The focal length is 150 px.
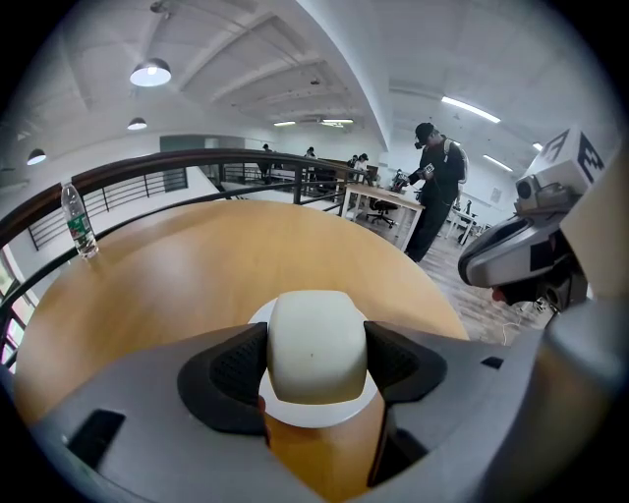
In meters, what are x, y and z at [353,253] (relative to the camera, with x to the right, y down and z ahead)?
(0.086, 0.006, 0.329)

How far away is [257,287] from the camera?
0.209 metres

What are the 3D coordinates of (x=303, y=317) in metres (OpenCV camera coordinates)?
(-0.007, 0.037, 0.077)

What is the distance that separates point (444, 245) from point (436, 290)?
4006 mm

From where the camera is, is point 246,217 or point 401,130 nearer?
point 246,217

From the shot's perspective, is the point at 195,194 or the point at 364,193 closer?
the point at 364,193

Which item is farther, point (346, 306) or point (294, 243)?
point (294, 243)

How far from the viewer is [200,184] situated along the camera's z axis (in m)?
3.760

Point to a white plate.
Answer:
(320, 415)

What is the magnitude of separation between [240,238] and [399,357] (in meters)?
0.354

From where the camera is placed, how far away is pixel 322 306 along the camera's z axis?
0.085 m

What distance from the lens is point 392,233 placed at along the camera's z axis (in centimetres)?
275.9

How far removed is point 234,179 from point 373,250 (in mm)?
6932

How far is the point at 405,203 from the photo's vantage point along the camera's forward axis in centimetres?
154.7

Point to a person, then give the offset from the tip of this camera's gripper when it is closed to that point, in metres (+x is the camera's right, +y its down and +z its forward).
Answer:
(437,187), offset (1.305, -0.742, 1.139)

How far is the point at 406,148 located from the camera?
449.7 centimetres

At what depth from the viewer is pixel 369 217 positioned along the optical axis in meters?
3.396

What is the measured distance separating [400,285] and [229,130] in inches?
302.60

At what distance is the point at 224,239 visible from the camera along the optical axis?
12.22 inches
